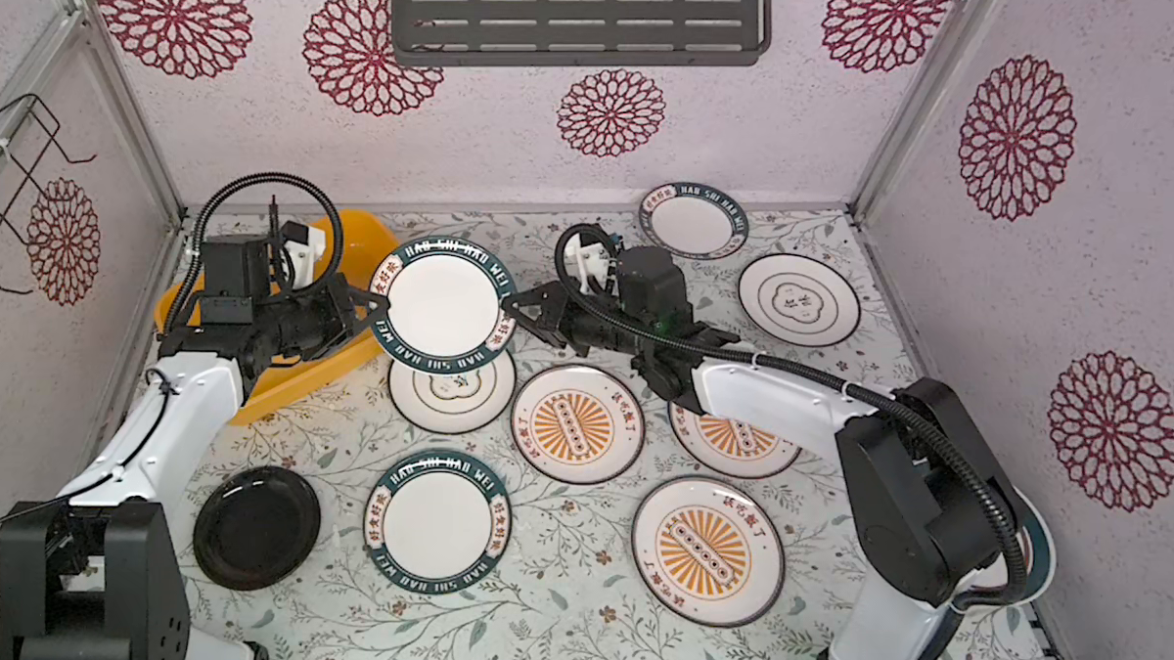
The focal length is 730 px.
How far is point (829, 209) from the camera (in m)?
1.255
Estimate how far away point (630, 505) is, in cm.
90.8
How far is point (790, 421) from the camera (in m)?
0.586
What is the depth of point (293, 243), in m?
0.797
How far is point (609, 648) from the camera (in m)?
0.807
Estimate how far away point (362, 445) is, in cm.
96.8
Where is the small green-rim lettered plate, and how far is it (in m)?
(691, 219), 1.231 m
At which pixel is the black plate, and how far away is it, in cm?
(259, 523), 88.3 cm
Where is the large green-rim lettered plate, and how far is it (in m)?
(435, 521), 0.893 m
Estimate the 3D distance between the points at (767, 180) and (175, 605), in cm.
112.0
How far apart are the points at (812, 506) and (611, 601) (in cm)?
28.9
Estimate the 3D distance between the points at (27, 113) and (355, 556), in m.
0.645
